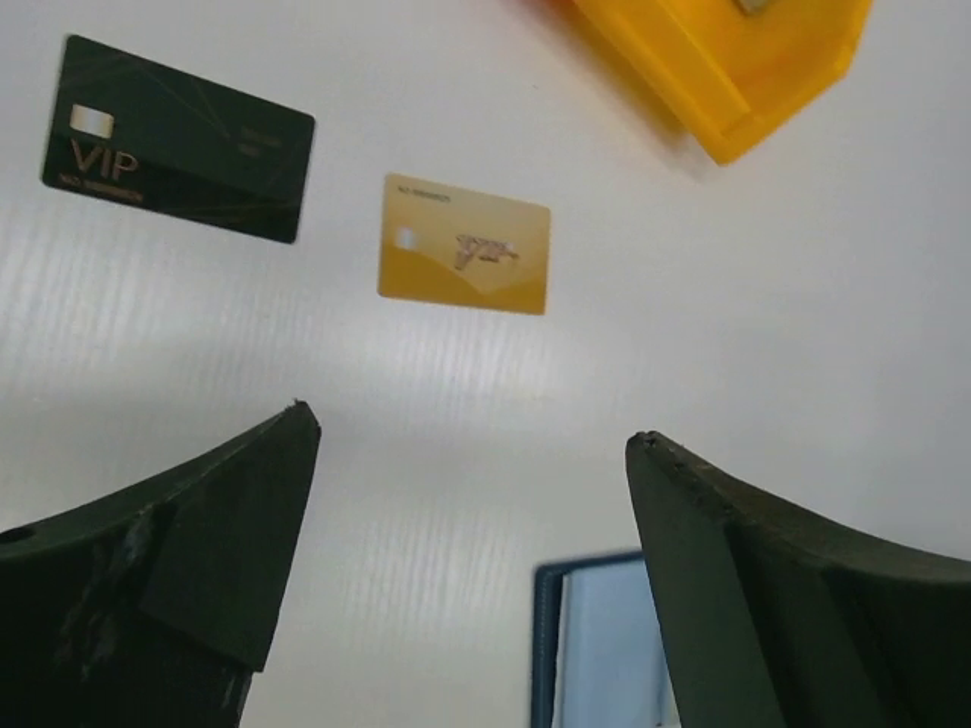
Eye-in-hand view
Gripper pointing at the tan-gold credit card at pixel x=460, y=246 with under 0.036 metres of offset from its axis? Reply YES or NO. NO
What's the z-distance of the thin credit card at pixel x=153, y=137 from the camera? 0.21 metres
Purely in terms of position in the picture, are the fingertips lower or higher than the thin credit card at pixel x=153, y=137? lower
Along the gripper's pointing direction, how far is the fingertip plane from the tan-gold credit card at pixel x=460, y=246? 0.14 metres
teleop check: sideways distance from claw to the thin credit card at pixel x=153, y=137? 0.12 metres to the left
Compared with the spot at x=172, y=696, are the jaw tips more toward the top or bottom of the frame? top
